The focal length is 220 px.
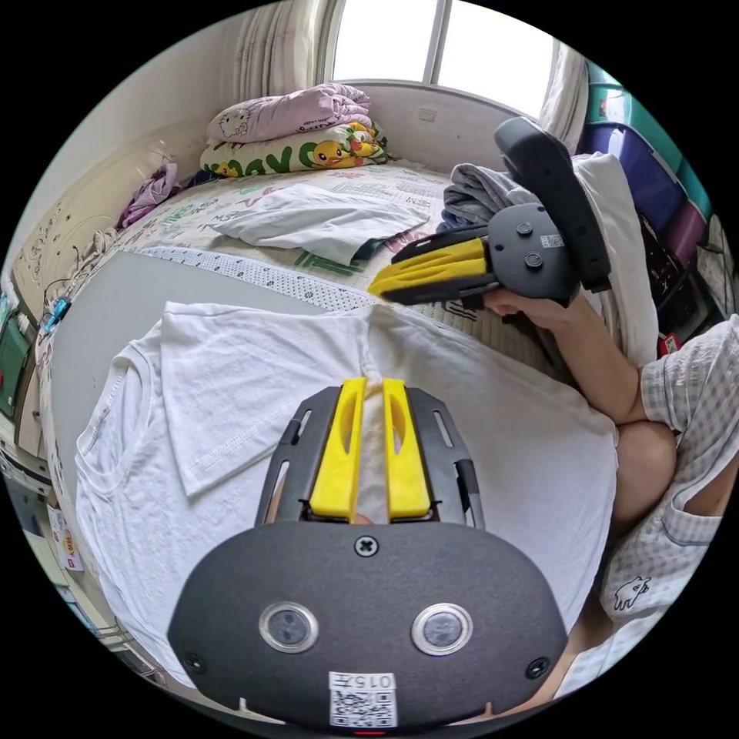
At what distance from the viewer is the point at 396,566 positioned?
0.132 feet

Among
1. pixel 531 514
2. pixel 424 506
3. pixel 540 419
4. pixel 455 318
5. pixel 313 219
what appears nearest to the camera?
pixel 424 506

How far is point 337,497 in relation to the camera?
0.063 metres

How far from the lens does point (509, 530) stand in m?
0.152

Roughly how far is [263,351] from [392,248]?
0.292 meters

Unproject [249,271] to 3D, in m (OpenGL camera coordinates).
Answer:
(-0.203, 0.172, -0.295)

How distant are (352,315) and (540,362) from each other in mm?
274

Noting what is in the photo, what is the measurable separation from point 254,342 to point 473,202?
1.117 feet

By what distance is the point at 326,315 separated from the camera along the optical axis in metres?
0.246

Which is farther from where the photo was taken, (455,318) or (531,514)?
(455,318)

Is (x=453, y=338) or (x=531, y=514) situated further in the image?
(x=453, y=338)

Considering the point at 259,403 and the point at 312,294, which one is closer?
the point at 259,403

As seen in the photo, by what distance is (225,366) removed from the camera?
202 mm

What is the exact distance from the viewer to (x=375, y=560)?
4.2cm

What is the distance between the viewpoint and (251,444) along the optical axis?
0.551 ft

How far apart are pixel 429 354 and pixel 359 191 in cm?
61.5

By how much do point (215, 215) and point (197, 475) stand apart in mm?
744

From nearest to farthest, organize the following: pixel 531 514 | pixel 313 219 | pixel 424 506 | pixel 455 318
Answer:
pixel 424 506
pixel 531 514
pixel 455 318
pixel 313 219

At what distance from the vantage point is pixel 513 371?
242 millimetres

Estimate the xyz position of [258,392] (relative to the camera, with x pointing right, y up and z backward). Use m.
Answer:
(-0.111, -0.016, -0.191)

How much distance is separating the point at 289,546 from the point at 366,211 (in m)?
0.492

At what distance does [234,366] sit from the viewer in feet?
0.667

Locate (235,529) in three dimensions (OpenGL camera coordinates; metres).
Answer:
(-0.116, -0.129, -0.133)
